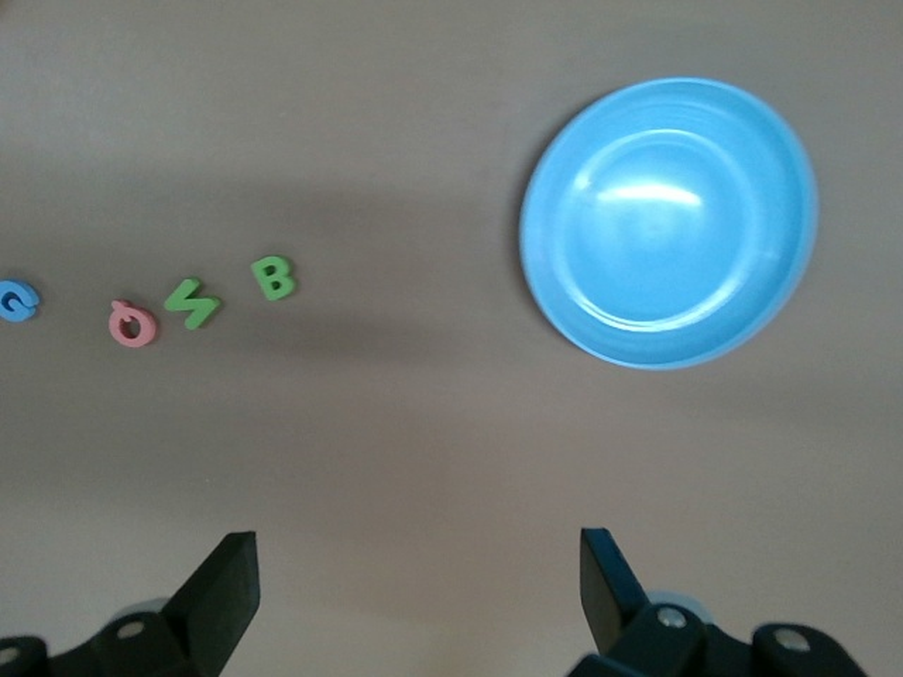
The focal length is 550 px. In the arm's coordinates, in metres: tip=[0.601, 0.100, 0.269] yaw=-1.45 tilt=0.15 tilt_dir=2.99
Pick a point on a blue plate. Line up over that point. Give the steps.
Blue plate: pixel (669, 217)
Where the gripper would land: (451, 328)
Offset right in the picture: about 0.157 m
Offset up in the picture: about 0.083 m
Picture right, in the arm's axes = (cos(yaw), sin(yaw)) = (cos(-1.45), sin(-1.45)) = (0.121, -0.993)
Picture up, in the arm's axes = (-sin(yaw), cos(yaw)) = (0.993, 0.121)
Move = offset right * picture right + offset up * picture up = 0.157 * (0.121, -0.993) + 0.083 * (0.993, 0.121) = (0.101, -0.146) m
New position = tip + move = (0.601, 0.100) + (0.101, -0.146) = (0.702, -0.046) m
Distance to move = sqrt(0.101^2 + (-0.146)^2) = 0.178 m
Lined up already (within 0.02 m)? 0.178 >= 0.02, so no
